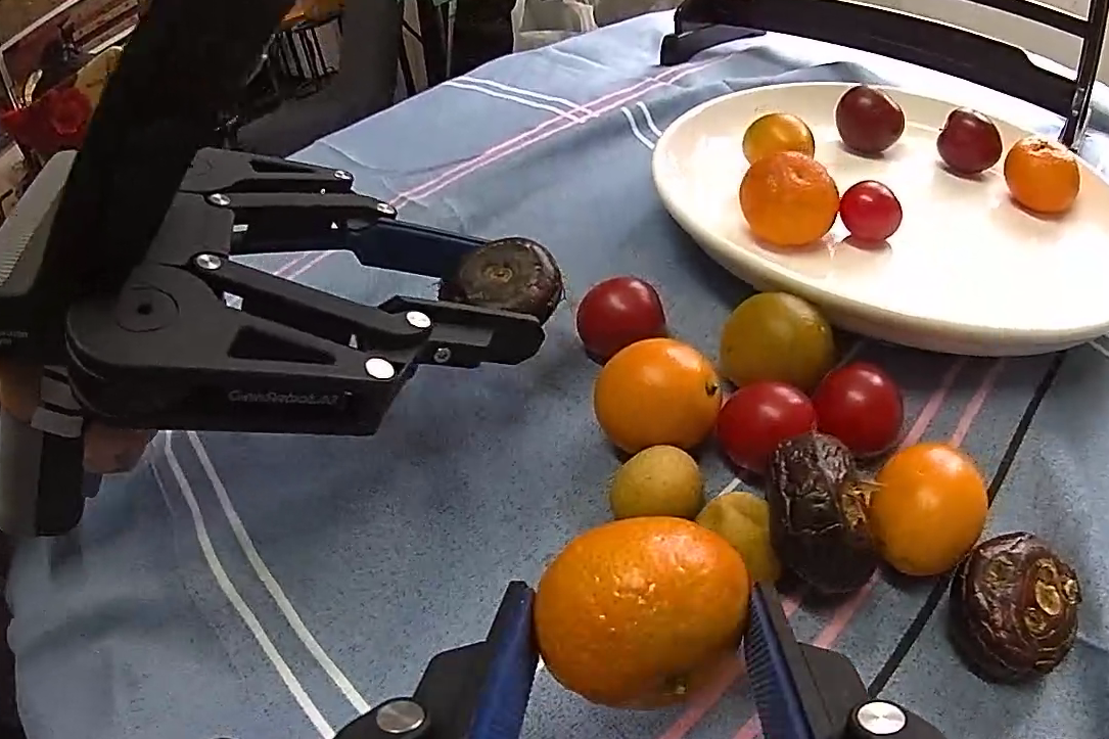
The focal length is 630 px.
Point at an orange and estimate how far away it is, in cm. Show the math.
Pixel: (643, 610)
Endpoints: (535, 612), (746, 612)
Apparent size = 746 - 535 = 211 px
Actual size ≈ 3.8 cm
Depth = focal length × actual size / apparent size = 630 × 3.8 / 211 = 11.3 cm
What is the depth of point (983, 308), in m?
0.233
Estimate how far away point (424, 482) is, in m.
0.203
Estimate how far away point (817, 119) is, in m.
0.345
